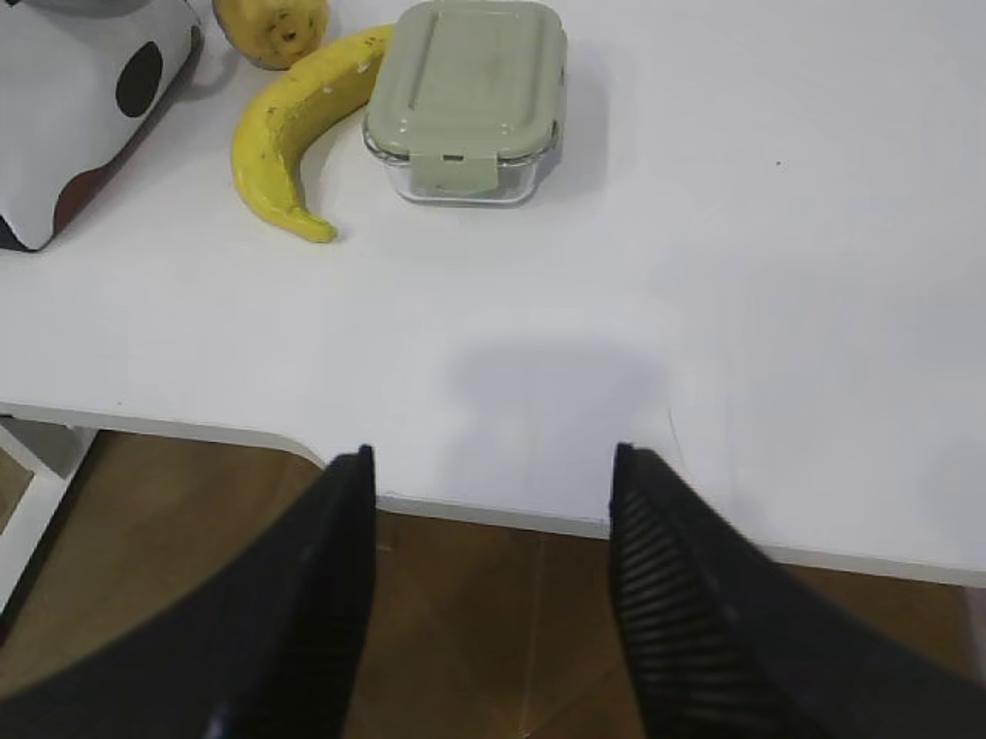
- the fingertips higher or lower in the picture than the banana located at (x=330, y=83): lower
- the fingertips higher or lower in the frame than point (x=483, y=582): higher
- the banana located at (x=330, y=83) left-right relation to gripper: left
